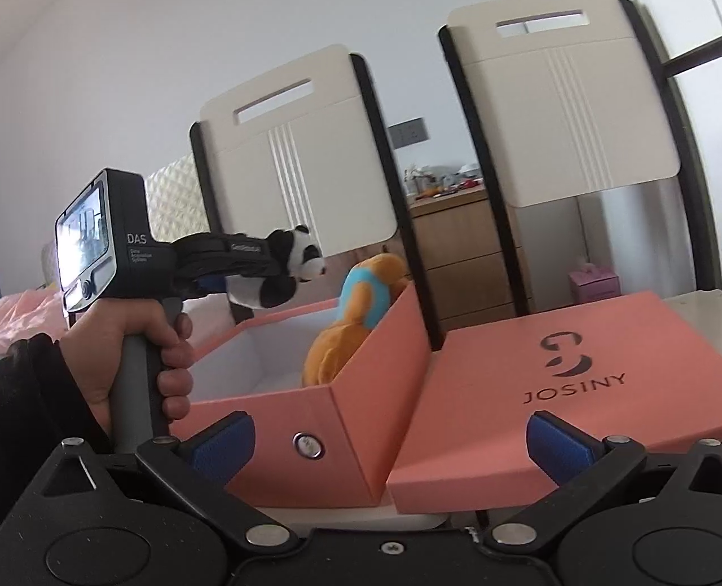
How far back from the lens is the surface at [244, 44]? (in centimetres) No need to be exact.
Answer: 142 cm
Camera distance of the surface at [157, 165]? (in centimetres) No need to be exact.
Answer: 162 cm
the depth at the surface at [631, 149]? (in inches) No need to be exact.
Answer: 19 in
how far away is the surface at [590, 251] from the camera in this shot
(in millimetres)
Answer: 1281 mm
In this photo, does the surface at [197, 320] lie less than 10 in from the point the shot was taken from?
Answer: no
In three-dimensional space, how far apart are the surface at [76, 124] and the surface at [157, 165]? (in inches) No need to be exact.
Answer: 26 in
